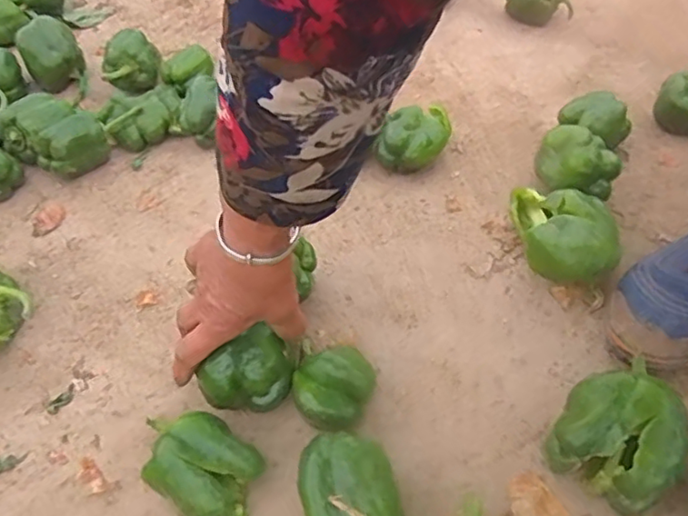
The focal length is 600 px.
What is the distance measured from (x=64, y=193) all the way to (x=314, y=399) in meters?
0.43

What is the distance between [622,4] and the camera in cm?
88.8

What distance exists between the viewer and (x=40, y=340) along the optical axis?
54.9 centimetres

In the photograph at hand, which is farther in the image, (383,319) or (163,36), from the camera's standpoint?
(163,36)

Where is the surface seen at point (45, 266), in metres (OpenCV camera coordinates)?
(-0.304, 0.009, 0.610)

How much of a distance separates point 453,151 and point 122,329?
0.40 metres

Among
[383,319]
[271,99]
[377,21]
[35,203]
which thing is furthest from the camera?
[35,203]

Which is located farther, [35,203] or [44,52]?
[44,52]

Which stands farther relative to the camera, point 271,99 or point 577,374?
point 577,374

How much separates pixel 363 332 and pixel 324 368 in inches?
3.10

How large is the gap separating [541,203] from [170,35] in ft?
2.05

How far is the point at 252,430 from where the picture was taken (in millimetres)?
476

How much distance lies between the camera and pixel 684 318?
18.76 inches

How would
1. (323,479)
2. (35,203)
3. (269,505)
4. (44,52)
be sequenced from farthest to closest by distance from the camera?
(44,52) → (35,203) → (269,505) → (323,479)

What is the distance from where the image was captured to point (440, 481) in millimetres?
440

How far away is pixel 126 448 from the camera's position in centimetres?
47.4

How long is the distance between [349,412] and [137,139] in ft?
1.43

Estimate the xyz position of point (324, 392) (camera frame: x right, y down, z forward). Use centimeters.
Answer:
(-1.4, 10.2, 45.5)

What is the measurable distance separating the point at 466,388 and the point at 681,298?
18.5 centimetres

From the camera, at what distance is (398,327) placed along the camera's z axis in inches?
21.04

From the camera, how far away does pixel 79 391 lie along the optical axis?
51.0cm

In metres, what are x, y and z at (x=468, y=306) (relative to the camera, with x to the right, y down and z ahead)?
(0.112, 0.044, 0.545)

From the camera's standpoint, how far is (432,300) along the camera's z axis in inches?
21.69
